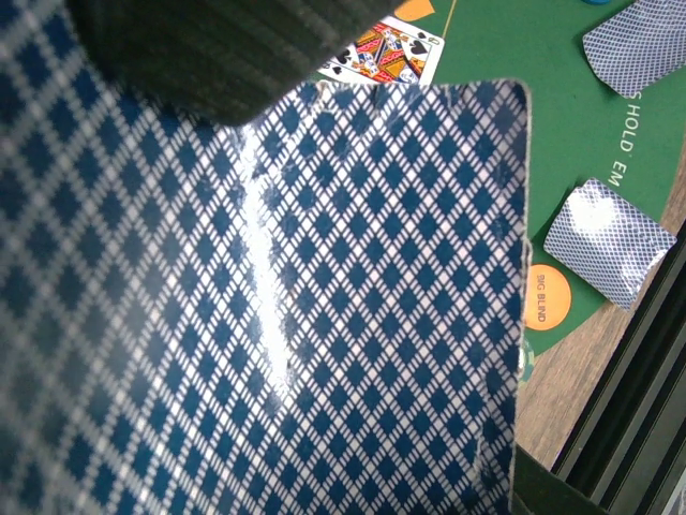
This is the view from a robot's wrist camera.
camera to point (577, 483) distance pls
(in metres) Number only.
0.316
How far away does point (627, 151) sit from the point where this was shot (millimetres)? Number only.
327
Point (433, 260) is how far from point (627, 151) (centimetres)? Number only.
35.5
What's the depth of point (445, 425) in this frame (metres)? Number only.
0.054
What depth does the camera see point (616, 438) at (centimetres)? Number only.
32.0
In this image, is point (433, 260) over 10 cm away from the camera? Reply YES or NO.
NO
